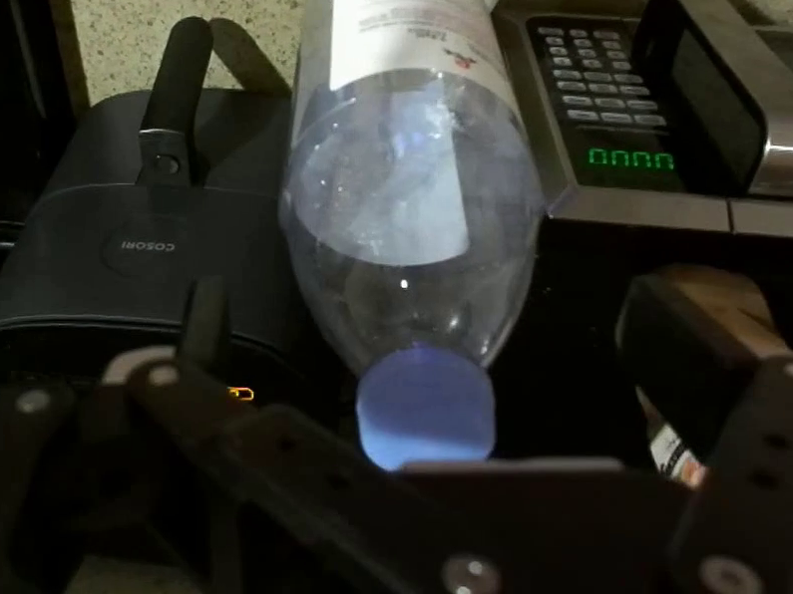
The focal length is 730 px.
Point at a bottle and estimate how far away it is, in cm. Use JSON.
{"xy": [412, 198], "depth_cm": 19.6}
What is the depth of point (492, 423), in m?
0.167
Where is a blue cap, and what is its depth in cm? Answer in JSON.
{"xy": [425, 391], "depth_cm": 16.8}
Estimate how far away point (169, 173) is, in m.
0.518
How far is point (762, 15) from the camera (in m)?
0.573
